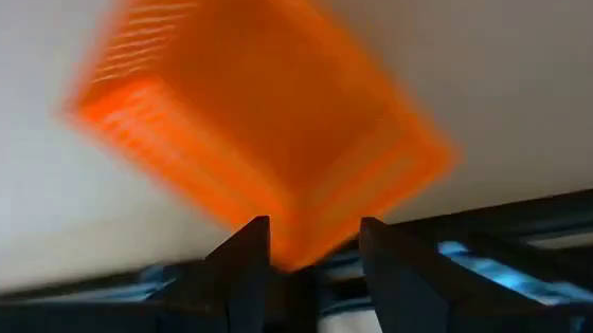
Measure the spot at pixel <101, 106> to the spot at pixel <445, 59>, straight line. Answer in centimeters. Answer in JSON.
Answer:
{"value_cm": 18.6}
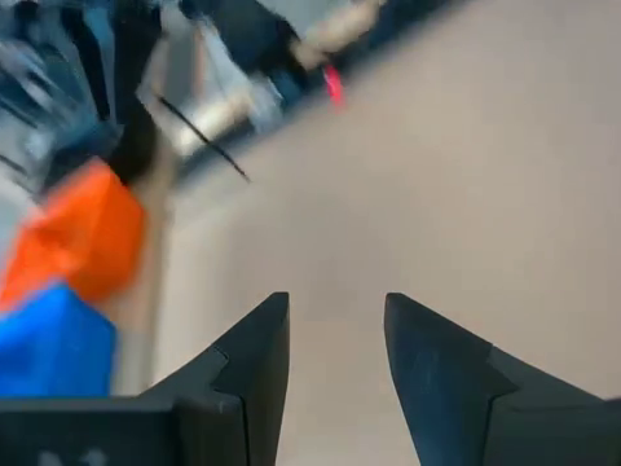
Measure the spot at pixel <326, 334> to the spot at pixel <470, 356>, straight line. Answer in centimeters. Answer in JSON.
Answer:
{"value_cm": 36.6}
